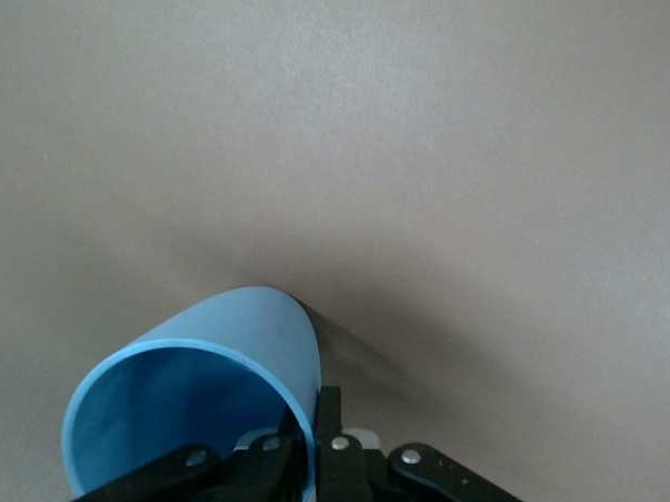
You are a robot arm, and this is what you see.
How far does the spot at pixel (381,464) lie from the point of view of this shot in m? Round it. Tell me briefly. Answer: 0.11 m from the camera.
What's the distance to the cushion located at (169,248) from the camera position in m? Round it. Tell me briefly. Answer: I can't tell, because I don't see any cushion.
